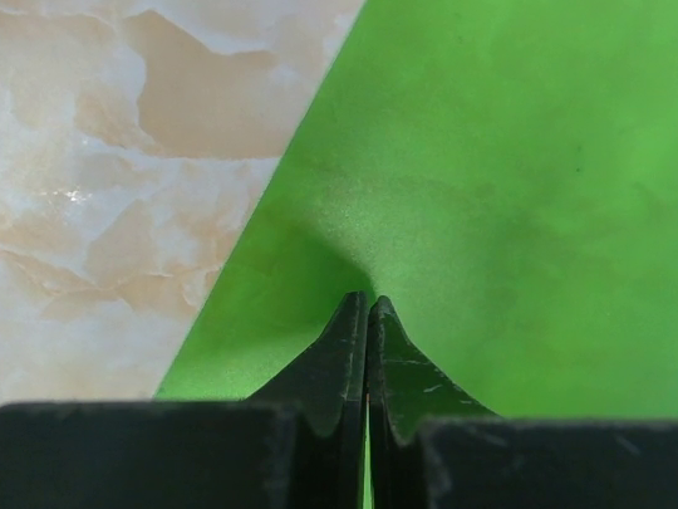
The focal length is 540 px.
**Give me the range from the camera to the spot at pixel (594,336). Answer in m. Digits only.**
0.18

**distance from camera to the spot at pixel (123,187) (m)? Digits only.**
0.12

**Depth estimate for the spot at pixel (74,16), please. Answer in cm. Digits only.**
11

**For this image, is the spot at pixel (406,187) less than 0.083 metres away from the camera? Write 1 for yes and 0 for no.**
0

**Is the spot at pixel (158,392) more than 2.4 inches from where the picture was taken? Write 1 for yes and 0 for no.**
1

